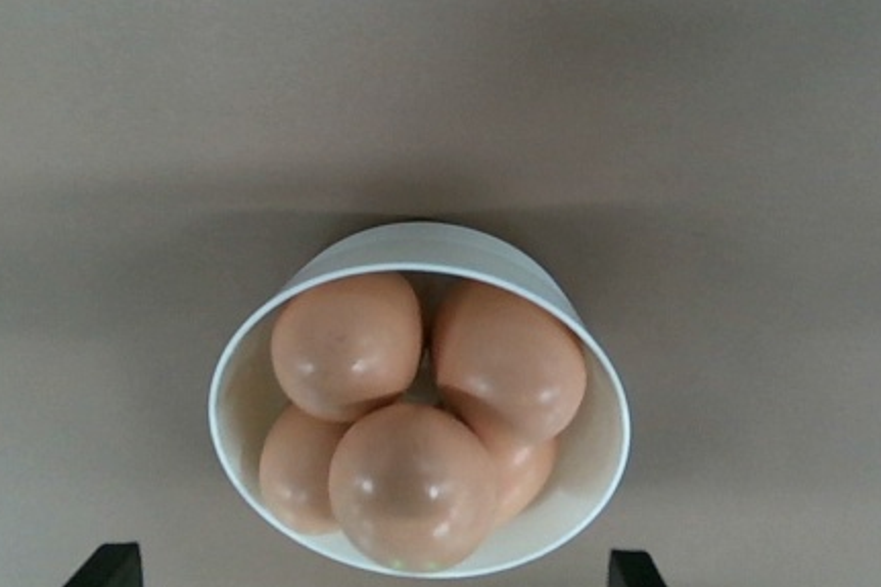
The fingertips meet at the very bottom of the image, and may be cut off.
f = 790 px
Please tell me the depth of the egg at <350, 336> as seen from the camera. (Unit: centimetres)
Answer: 20.5 cm
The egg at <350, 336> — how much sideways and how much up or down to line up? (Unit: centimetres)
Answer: left by 1.0 cm; up by 3.9 cm
